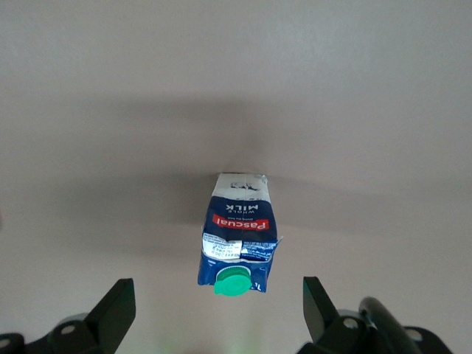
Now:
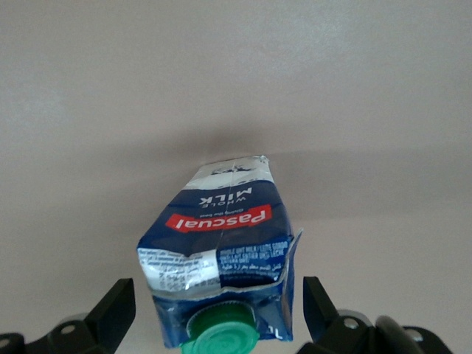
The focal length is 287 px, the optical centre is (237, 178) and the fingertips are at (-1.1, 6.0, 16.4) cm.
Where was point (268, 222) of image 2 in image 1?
[266, 230]
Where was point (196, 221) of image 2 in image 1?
[226, 221]
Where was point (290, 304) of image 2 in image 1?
[268, 273]
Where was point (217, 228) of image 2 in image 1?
[239, 228]
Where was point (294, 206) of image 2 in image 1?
[277, 214]
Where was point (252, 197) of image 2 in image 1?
[258, 212]
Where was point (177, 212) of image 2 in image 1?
[215, 213]
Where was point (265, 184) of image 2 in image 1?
[266, 204]
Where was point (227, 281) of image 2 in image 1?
[243, 256]
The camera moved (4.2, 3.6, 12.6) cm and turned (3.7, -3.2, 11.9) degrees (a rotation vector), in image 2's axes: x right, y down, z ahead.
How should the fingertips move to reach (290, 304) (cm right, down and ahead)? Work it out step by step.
Same point in image 1: (268, 273)
Lens distortion: small
With the camera's turn undone = (268, 273) rotated by (-3.7, 3.2, -11.9) degrees = (307, 284)
Shift in y = 284 - 304 = -20 px
Pixels from centre = 284 - 178 = 106 px
Depth = (focal length · move down - pixels from centre · move ahead) / shift = (287 · 3.6 - 106 · 12.6) / (-20) = (1033.2 - 1335.6) / (-20) = -302.4 / (-20) = 15.1 cm
Right of the camera = (x - centre x) · depth / focal length = (290 - 237) · 15.1 / 287 = 2.8 cm
Down from the camera = (y - centre y) · depth / focal length = (304 - 178) · 15.1 / 287 = 6.6 cm
From the fingertips = (right, down, depth) - fingertips = (2.8, 6.6, 15.1) - (-1.1, 6.0, 16.4) = (3.9, 0.6, -1.3) cm
Between the fingers? maybe
